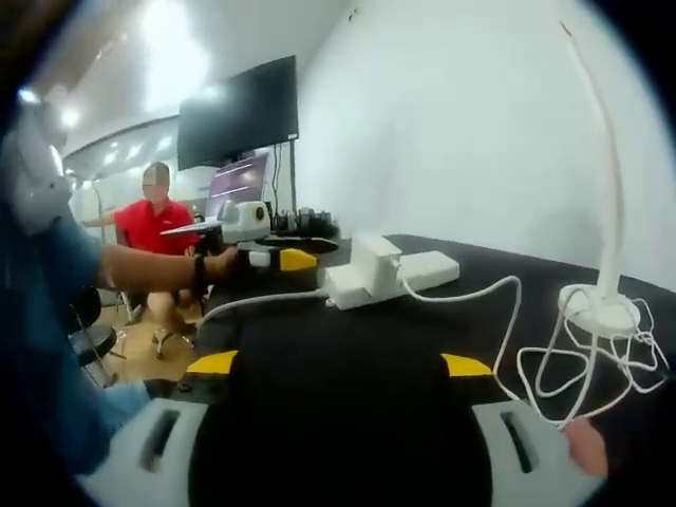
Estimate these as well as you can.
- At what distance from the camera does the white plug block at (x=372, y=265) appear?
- 224 millimeters
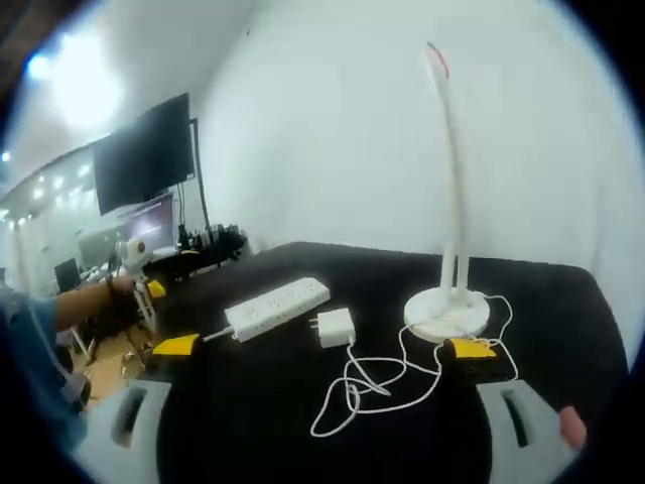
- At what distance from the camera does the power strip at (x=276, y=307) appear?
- 372 millimeters
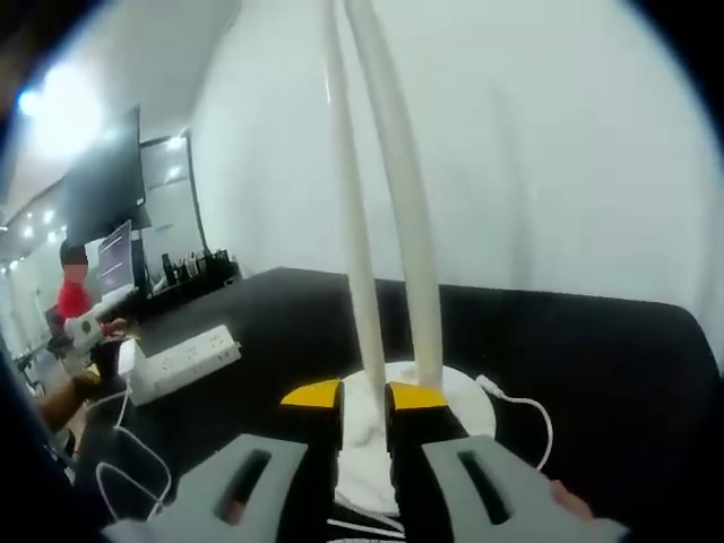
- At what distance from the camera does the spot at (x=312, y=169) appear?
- 586 millimeters
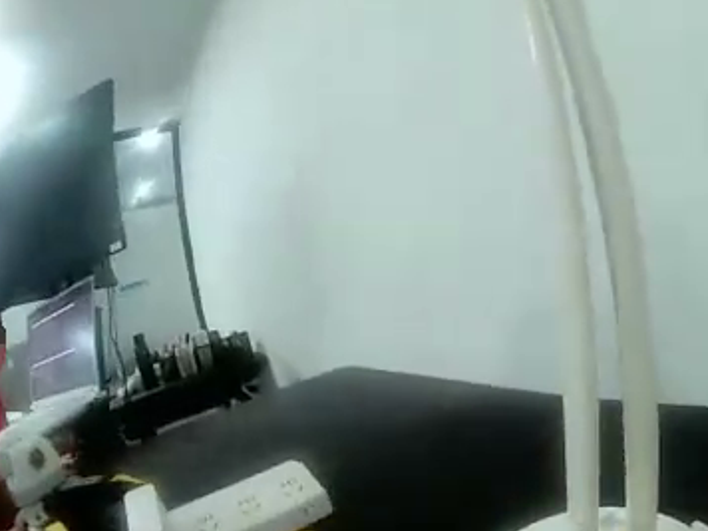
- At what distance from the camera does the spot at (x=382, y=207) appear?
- 782 millimeters
